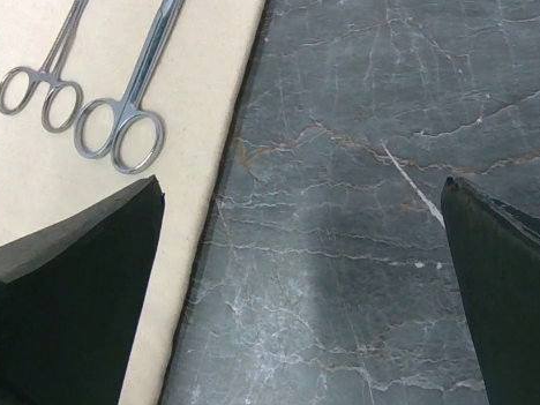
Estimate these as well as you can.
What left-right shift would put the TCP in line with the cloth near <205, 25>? 4.7cm left
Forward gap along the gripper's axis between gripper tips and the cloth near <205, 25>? 11.4cm
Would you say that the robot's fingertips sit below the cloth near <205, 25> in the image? yes
